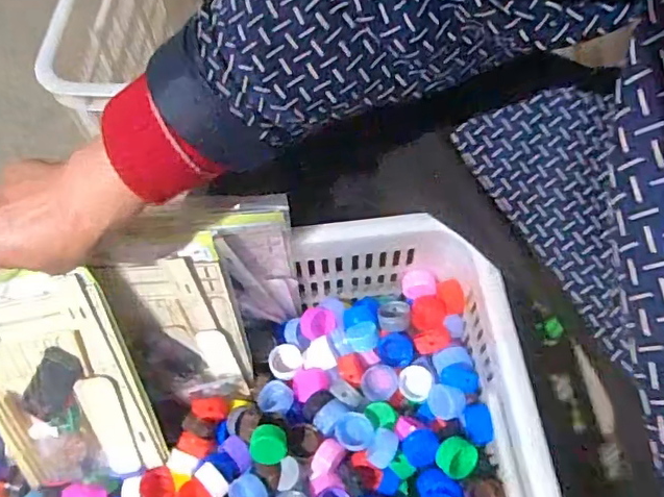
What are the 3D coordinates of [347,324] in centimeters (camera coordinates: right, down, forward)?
(1.5, 7.5, 59.6)

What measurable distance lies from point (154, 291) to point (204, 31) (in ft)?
0.853

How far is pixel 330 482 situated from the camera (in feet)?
1.728

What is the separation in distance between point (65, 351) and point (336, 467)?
10.03 inches

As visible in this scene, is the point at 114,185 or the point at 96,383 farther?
the point at 96,383

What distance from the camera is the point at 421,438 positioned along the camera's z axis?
0.517 m

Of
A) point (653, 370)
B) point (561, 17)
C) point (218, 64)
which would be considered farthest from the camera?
point (218, 64)

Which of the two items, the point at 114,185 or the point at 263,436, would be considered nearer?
the point at 114,185

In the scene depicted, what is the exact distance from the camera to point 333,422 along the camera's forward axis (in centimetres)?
53.8

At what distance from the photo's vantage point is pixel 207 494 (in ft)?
1.725

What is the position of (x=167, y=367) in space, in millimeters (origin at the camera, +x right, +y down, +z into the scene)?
(-152, 110, 550)

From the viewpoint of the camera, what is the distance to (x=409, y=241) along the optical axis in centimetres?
54.2

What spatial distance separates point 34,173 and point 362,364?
13.27 inches

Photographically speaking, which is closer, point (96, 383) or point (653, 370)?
point (653, 370)

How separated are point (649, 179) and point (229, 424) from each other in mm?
446

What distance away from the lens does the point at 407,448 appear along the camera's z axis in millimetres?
518

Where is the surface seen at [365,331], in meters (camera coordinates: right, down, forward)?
(0.032, 0.081, 0.590)

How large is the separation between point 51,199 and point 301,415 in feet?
0.960

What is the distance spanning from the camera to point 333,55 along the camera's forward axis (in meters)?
0.306

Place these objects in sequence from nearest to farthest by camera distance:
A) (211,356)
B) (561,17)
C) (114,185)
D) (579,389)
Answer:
(561,17)
(114,185)
(211,356)
(579,389)

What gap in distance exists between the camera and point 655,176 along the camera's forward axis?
0.203 m

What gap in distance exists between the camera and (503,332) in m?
0.502

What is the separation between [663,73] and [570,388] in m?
0.642
